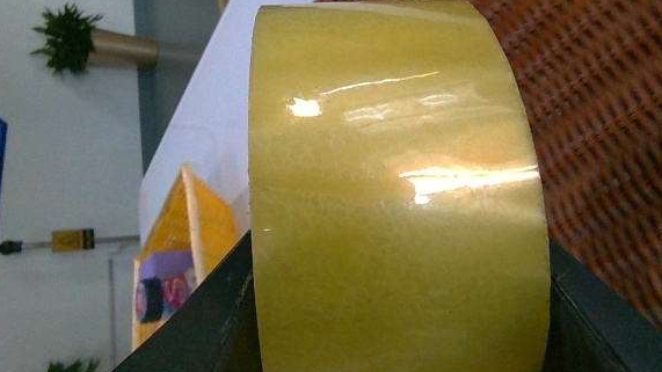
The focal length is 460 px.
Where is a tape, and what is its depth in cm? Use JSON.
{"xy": [401, 275], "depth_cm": 7.3}
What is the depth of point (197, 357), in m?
0.060
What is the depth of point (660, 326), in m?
0.169
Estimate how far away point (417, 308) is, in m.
0.073
